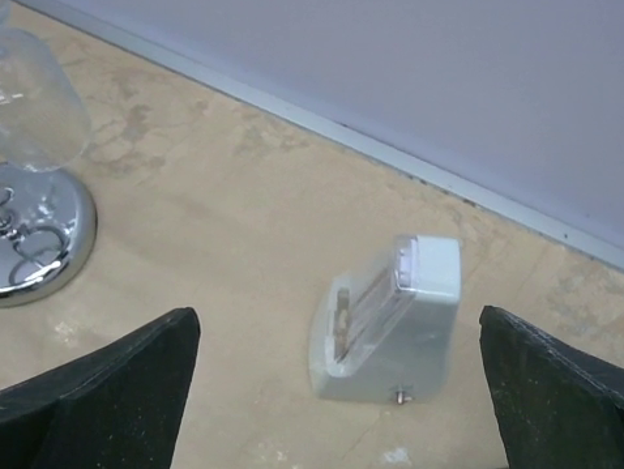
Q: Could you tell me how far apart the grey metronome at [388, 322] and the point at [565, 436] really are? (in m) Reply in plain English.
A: Best guess: 0.210 metres.
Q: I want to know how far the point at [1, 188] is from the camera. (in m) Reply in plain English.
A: Roughly 0.480 metres.
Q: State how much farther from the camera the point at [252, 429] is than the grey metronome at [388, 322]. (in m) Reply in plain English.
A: by 0.129 metres
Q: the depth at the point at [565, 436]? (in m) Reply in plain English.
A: It's roughly 0.085 metres from the lens.
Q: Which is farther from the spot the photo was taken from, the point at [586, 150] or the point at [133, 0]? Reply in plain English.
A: The point at [133, 0].
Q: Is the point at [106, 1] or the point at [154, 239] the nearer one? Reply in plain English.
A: The point at [154, 239] is closer.
